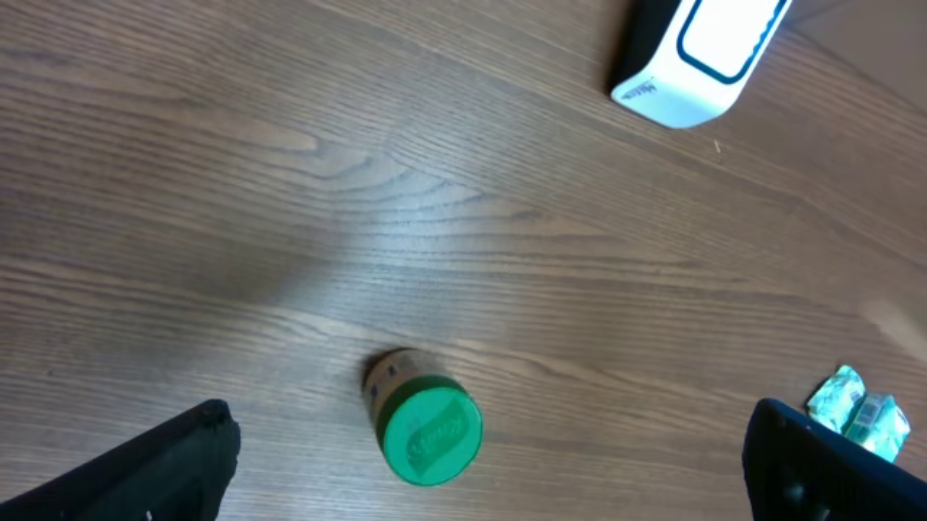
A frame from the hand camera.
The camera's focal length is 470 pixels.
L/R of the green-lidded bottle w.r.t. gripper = left
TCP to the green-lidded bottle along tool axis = 14.6 cm
